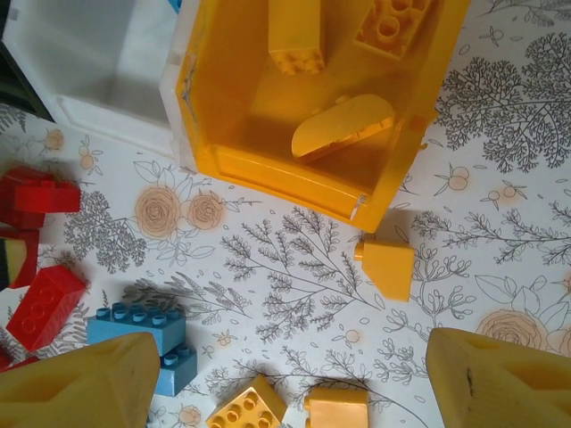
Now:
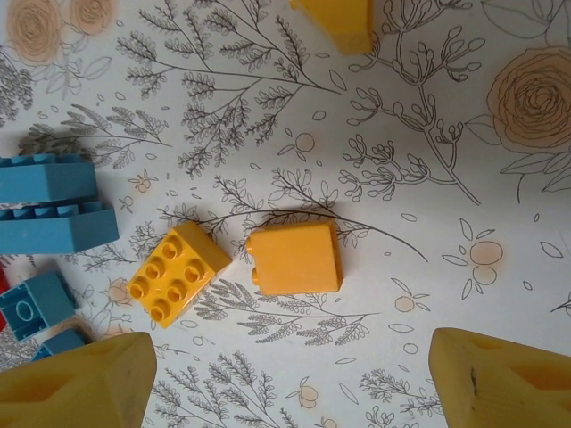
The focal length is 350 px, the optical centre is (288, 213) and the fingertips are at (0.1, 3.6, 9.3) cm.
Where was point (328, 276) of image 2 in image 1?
out of view
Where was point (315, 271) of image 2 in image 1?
[353, 426]
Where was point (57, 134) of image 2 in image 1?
[159, 289]
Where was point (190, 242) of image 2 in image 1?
[263, 397]
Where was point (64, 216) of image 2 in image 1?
[171, 367]
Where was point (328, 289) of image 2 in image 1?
out of view
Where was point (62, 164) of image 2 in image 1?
[171, 325]
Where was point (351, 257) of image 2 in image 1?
[377, 419]
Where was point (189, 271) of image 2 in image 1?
[262, 421]
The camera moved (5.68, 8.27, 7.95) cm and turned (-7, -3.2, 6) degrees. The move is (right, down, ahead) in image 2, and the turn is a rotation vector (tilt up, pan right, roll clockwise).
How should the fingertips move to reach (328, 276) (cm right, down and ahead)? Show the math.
Same point in image 1: out of view, so can't triangulate
Estimated depth ≈ 15.7 cm
Right of the camera = (x - centre x) × depth / focal length = (328 - 288) × 15.7 / 350 = 1.8 cm
Down from the camera = (y - centre y) × depth / focal length = (276 - 213) × 15.7 / 350 = 2.8 cm
Offset = (right, down, depth) - fingertips = (1.8, 2.8, 15.7) - (0.1, 3.6, 9.3) = (1.7, -0.8, 6.4) cm
Between the fingers? no
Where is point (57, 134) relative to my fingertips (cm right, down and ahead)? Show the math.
Same point in image 1: (159, 289)
Lens distortion: small
Without the rotation = (159, 289) rotated by (7, 3.2, -6) degrees = (189, 256)
Parallax in x = 189 - 57 = 132 px
Pixels from centre = 189 - 288 = -99 px
Depth = (focal length × move right - pixels from centre × move ahead) / parallax = (350 × 5.68 - (-99) × 7.95) / 132 = (1988 - (-787.05)) / 132 = 2775.05 / 132 = 21.0 cm
Right of the camera ≈ -14.0 cm
Down from the camera ≈ -4.9 cm
Offset = (right, down, depth) - fingertips = (-14.0, -4.9, 21.0) - (0.1, 3.6, 9.3) = (-14.1, -8.5, 11.7) cm
Between the fingers? no
